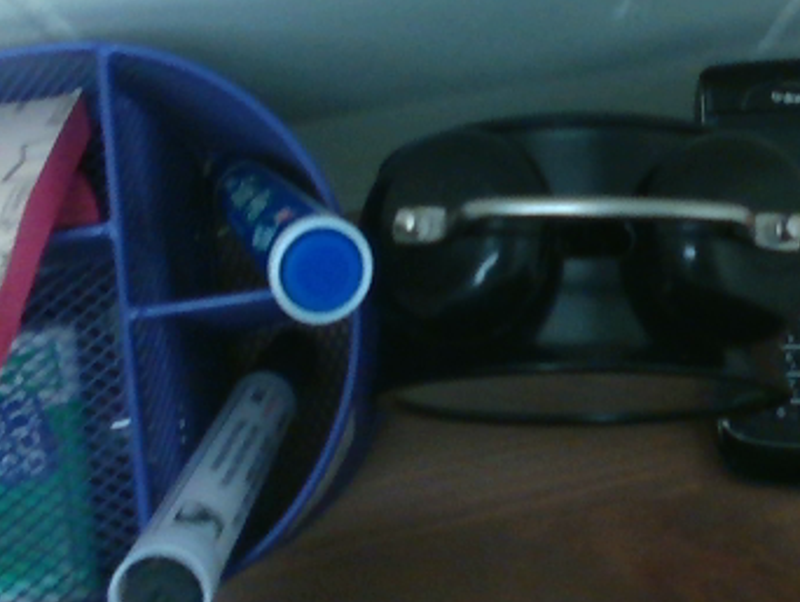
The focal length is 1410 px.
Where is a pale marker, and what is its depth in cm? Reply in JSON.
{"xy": [209, 518], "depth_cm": 25.4}
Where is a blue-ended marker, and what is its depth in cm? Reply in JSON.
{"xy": [321, 270], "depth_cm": 24.4}
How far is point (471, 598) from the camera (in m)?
0.36
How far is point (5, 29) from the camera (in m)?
0.29
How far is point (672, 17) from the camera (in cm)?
36.9
